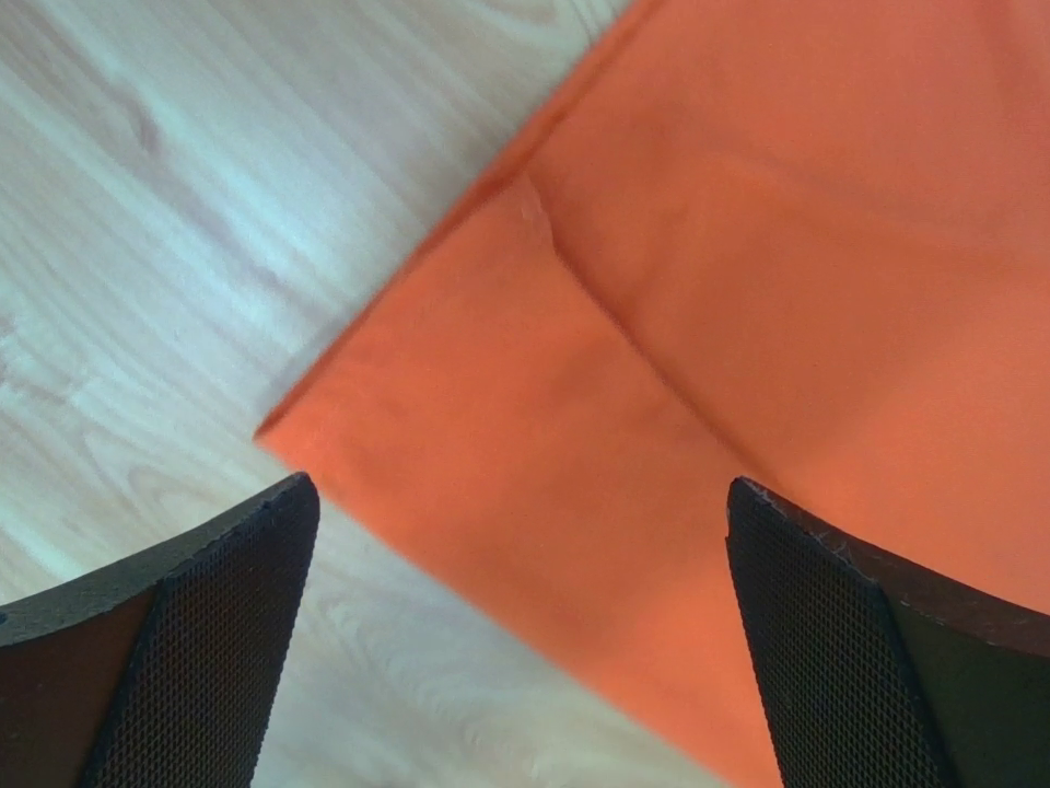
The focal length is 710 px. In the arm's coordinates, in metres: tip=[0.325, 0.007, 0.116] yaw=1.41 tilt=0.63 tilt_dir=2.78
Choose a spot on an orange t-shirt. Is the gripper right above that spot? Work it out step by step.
Orange t-shirt: pixel (800, 328)
Spot straight below the gripper: (479, 376)
Error right in the image ≈ 0.120 m
Error up in the image ≈ 0.016 m
Image right, in the arm's axes = (cos(yaw), sin(yaw)) = (cos(1.41), sin(1.41)) = (0.160, 0.987)
Image up, in the arm's axes = (-sin(yaw), cos(yaw)) = (-0.987, 0.160)
Move = error right * image right + error up * image up = 0.120 * (0.160, 0.987) + 0.016 * (-0.987, 0.160) = (0.003, 0.121) m
New position = tip + move = (0.325, 0.007) + (0.003, 0.121) = (0.328, 0.128) m
Length of the move = sqrt(0.003^2 + 0.121^2) = 0.121 m
Lined up (within 0.02 m)? 0.121 >= 0.02, so no
